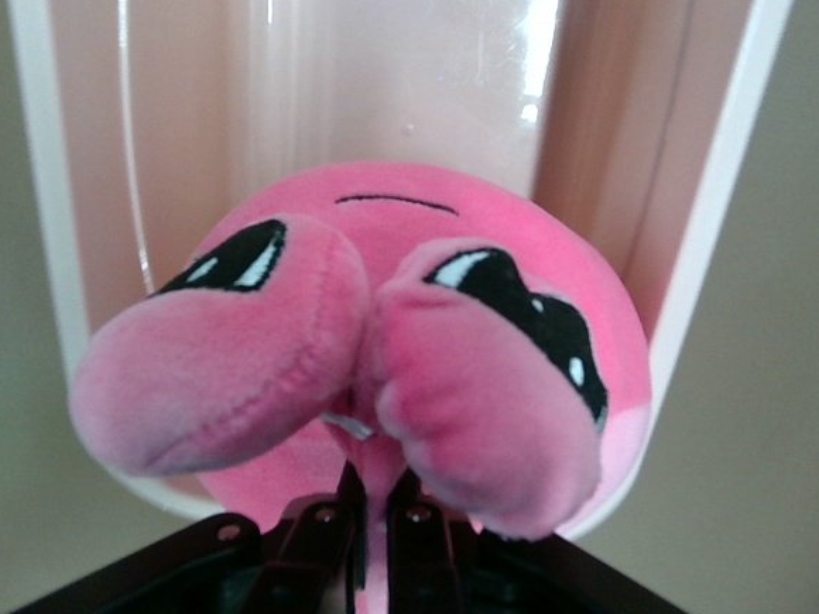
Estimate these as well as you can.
Prompt: For a two-finger grasp, how wide is the toy?
Response: Roughly 4 inches.

